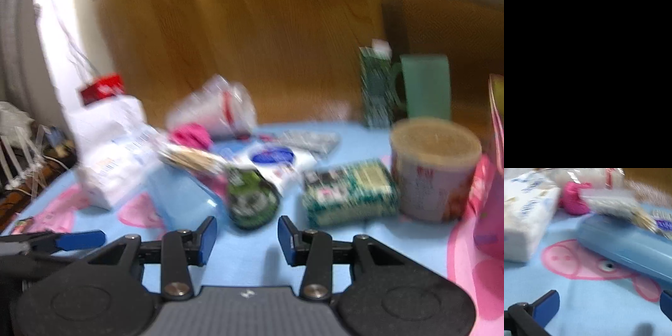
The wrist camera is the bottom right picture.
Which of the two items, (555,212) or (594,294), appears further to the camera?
(555,212)

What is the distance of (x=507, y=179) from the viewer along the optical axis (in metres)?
0.213

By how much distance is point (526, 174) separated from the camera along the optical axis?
0.259 metres

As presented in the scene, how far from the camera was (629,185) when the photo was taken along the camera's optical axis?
17.84 inches

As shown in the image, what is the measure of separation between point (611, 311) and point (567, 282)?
52mm

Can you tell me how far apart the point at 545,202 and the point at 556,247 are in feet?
0.211

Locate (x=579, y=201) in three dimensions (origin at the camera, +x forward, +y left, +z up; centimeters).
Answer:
(29.2, 1.5, 7.8)

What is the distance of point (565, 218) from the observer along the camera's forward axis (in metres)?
0.300

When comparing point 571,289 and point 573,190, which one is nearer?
point 571,289

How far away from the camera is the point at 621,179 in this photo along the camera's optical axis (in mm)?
348

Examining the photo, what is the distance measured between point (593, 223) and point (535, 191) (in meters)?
0.101

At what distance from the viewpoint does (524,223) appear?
185 mm

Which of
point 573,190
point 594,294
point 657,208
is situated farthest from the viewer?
point 657,208

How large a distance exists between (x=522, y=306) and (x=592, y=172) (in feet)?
1.002

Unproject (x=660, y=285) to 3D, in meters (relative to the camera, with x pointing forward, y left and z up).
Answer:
(0.198, -0.079, -0.037)

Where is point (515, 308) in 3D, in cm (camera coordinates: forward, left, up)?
(9.2, 3.8, -2.9)

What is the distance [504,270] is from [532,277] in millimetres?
32

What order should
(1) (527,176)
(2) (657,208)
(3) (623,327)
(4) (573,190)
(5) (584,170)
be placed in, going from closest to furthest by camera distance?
(3) (623,327) → (1) (527,176) → (4) (573,190) → (5) (584,170) → (2) (657,208)

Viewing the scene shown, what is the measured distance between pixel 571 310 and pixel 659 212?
0.958 ft

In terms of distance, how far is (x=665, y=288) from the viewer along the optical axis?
194 millimetres

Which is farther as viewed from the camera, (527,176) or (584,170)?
(584,170)

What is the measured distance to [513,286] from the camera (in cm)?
17.2

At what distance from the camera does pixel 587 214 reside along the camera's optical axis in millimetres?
326
